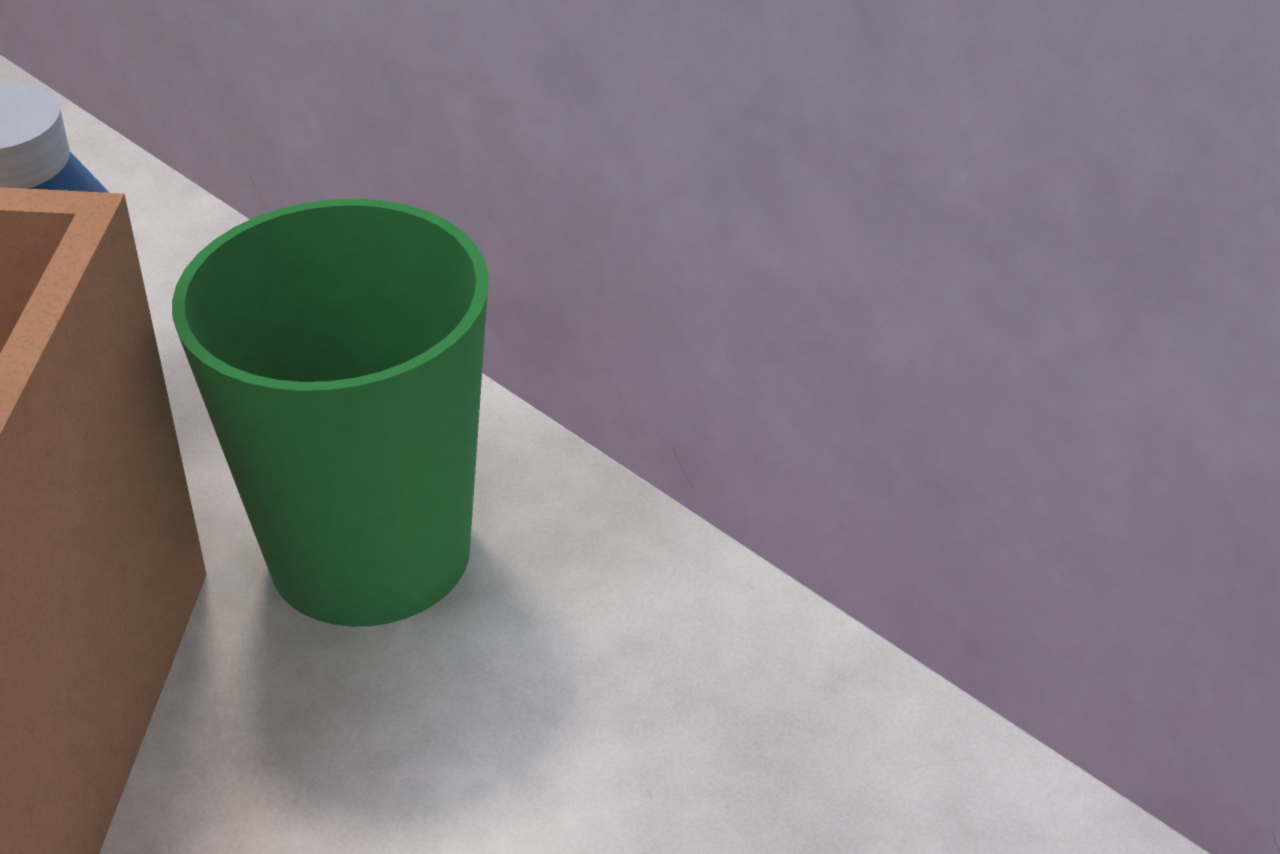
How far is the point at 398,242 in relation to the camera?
562 mm

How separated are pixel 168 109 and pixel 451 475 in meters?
0.737

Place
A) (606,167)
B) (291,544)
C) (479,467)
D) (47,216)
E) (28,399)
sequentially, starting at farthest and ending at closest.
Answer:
(606,167)
(479,467)
(291,544)
(47,216)
(28,399)

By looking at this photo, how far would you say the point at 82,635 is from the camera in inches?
19.61

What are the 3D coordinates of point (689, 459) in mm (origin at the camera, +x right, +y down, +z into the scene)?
(22, 15, 1015)

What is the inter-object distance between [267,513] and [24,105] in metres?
0.122

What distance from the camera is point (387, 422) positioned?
1.698 ft

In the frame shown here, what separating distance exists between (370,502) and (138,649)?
6.5 cm

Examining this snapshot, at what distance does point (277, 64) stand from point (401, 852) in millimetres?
673

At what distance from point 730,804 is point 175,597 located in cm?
14.9

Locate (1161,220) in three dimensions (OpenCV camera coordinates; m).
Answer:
(0.170, -0.067, 0.736)

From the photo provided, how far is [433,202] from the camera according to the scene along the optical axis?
3.511ft

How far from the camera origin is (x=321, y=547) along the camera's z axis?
0.547 m

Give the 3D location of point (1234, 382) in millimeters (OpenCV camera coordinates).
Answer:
(197, -15, 747)

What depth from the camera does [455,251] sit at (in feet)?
1.802

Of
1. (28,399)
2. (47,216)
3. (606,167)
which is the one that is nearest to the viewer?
(28,399)

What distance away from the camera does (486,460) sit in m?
0.617

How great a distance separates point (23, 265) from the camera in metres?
0.514

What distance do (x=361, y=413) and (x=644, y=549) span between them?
106mm

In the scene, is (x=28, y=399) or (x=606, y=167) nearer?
(x=28, y=399)

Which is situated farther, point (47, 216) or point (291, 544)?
point (291, 544)

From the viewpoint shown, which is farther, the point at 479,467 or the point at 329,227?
the point at 479,467

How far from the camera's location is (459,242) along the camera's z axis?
0.546 metres
